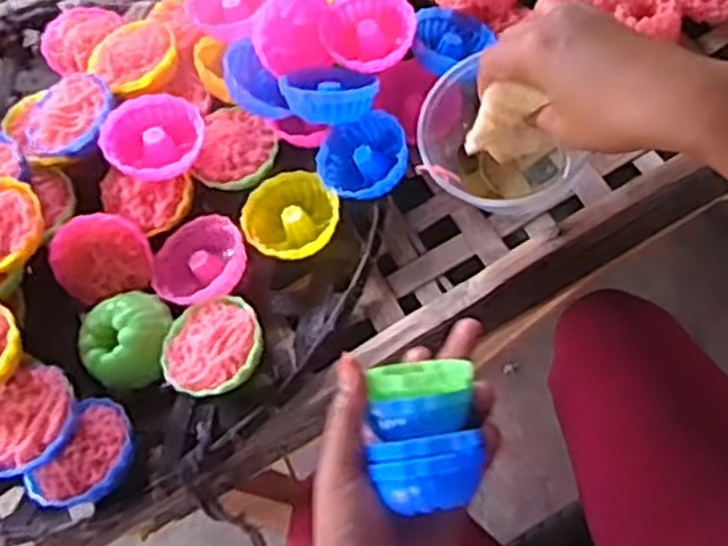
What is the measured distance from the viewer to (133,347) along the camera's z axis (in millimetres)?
514

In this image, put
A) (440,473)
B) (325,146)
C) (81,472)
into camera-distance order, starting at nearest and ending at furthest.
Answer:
(440,473), (81,472), (325,146)

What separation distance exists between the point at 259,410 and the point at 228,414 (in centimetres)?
2.1

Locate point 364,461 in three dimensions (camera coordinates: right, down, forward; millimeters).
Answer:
(3, 93, 411)

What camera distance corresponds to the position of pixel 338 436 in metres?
0.41

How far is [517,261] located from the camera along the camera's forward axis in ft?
1.64

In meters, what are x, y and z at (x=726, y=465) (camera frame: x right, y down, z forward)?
(0.259, 0.138, 0.547)

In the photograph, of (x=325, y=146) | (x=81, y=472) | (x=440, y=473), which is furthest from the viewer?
(x=325, y=146)

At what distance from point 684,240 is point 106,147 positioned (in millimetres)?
813

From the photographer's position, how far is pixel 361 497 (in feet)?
1.34

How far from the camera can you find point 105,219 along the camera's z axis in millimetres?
530

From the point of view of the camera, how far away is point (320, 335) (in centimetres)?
51.0

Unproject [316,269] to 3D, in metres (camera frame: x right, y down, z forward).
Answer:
(-0.028, -0.003, 0.541)

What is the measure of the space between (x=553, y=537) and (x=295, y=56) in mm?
439

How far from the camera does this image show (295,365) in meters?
0.51

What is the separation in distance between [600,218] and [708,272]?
65.9 cm

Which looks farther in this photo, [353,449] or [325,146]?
[325,146]

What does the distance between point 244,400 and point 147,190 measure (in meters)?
0.16

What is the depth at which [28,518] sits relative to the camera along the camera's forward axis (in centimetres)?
51.9

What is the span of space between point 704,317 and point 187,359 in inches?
33.07

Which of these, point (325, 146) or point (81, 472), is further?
point (325, 146)

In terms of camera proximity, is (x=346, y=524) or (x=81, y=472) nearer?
(x=346, y=524)

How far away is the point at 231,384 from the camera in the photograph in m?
0.49
